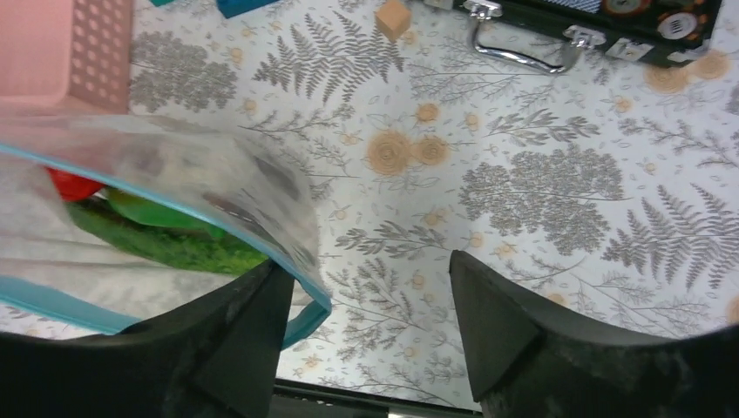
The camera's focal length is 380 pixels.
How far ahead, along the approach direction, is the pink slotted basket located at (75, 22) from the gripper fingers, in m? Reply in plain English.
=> Only counting the approach direction, the pink slotted basket is forward of the fingertip plane by 0.259 m.
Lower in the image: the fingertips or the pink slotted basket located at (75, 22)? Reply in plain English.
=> The fingertips are lower in the image.
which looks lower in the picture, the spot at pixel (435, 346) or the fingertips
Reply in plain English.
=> In the picture, the spot at pixel (435, 346) appears lower than the fingertips.
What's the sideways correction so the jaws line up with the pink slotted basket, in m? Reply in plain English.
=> With respect to the gripper tips, the lateral displacement of the pink slotted basket is 0.262 m left.
